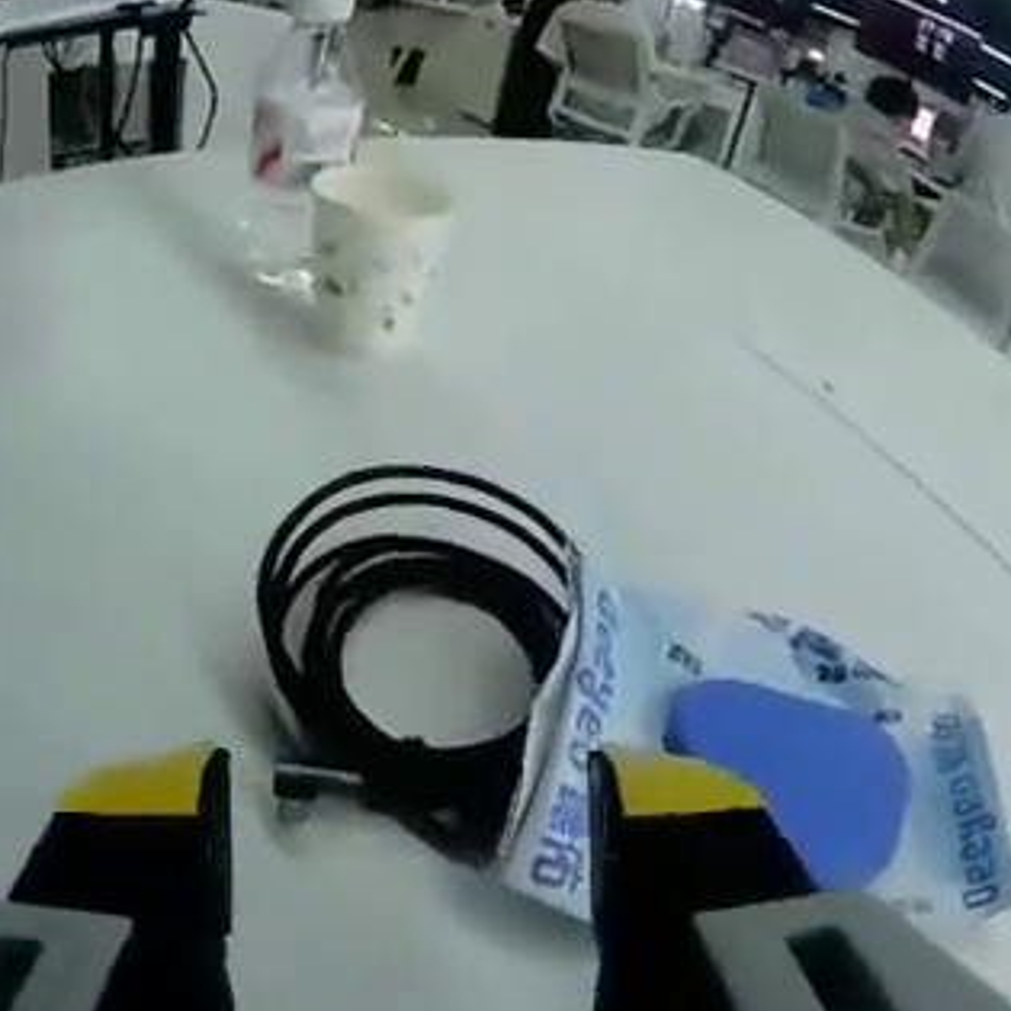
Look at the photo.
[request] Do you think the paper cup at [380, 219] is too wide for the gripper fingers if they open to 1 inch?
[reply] yes
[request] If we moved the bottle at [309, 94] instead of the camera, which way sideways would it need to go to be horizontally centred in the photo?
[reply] right
